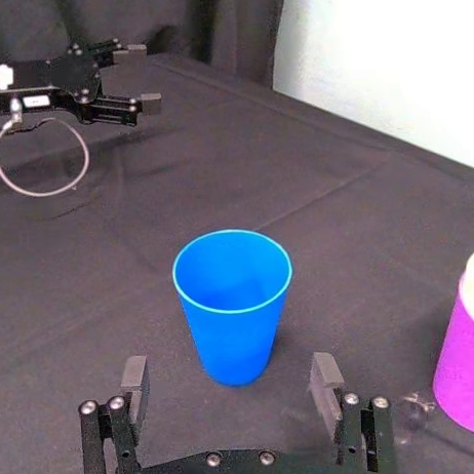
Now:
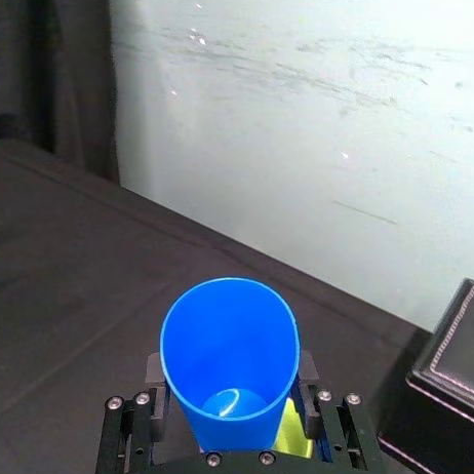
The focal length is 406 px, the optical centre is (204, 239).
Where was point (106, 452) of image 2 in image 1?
on the gripper
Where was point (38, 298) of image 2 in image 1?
[210, 180]
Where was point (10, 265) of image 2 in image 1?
[179, 151]
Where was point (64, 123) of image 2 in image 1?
[221, 40]
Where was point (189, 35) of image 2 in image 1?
out of view
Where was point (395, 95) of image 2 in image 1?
out of view
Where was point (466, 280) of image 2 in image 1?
out of view
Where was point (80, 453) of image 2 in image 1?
hidden
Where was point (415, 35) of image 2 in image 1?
out of view
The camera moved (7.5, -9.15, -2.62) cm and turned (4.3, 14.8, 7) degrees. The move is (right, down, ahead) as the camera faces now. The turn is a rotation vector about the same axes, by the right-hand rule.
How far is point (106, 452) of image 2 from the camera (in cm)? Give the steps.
Same point in image 1: it moves with the camera, so can't triangulate
Depth by eye ≈ 13.8 cm
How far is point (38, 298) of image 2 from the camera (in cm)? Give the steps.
Same point in image 1: (210, 180)
Lens distortion: small
Corrected for the turn = (210, 180) rotated by (-4.3, -14.8, -7) degrees = (98, 216)
Shift in y = 216 - 298 = -82 px
Pixels from centre = 216 - 239 = -23 px
Depth = (focal length * move down - pixels from centre * move ahead) / shift = (406 * (-9.15) - (-23) * (-2.62)) / (-82) = (-3714.9 - 60.26) / (-82) = -3775.16 / (-82) = 46.0 cm
